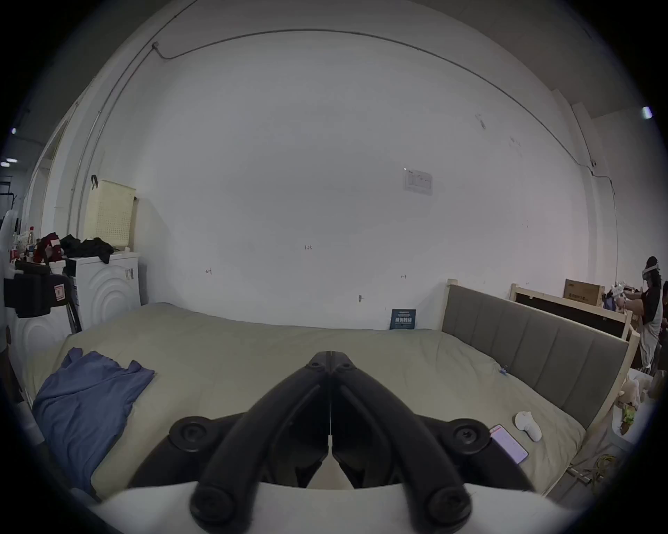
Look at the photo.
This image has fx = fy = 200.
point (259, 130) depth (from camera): 1.049 m
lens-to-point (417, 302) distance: 1.222 m
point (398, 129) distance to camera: 1.108 m
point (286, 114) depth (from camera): 1.048 m
